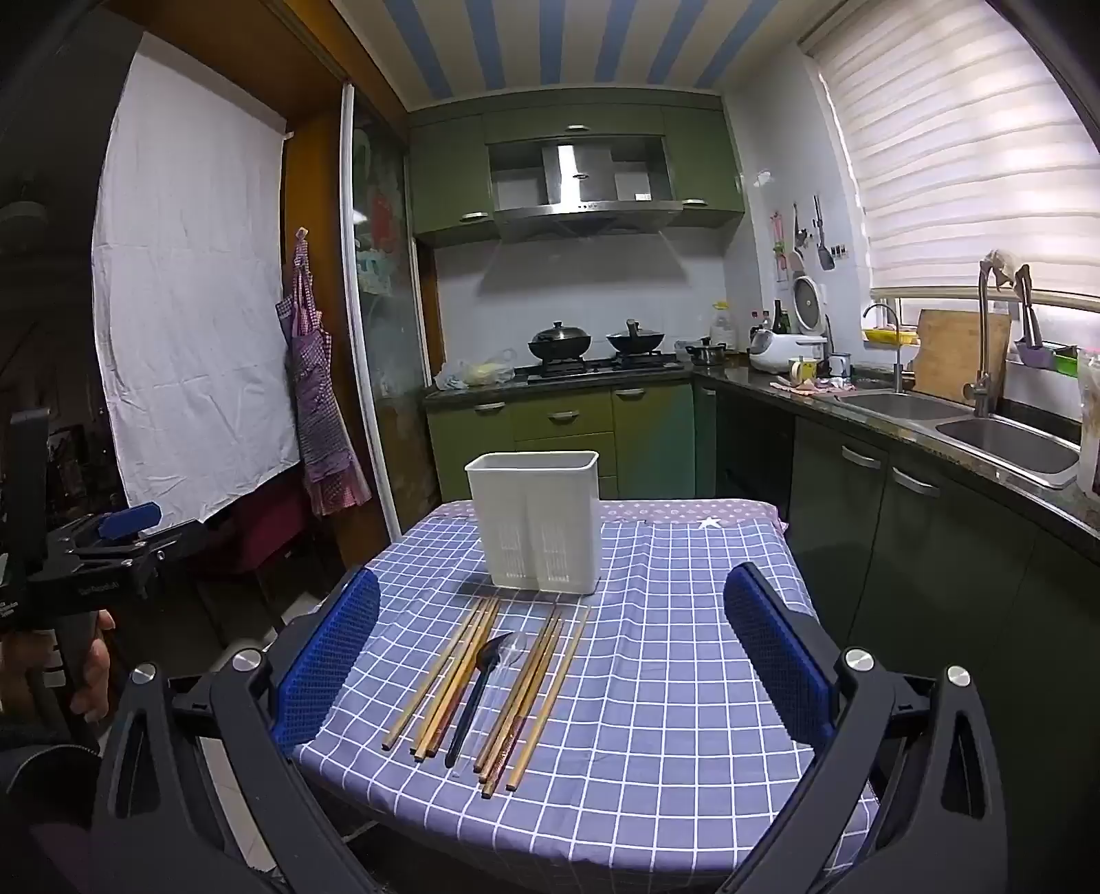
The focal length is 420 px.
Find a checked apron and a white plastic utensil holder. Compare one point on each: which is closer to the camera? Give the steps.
Checked apron: pixel (319, 406), depth ≈ 130.0 cm
White plastic utensil holder: pixel (537, 518), depth ≈ 45.6 cm
Comparison: 45.6 < 130.0
Answer: white plastic utensil holder
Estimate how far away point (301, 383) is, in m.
1.268
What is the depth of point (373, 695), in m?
0.330
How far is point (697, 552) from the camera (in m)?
0.529
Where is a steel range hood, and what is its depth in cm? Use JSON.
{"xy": [585, 200], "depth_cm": 189.4}
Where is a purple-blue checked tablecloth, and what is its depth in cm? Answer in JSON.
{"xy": [674, 674], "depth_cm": 32.9}
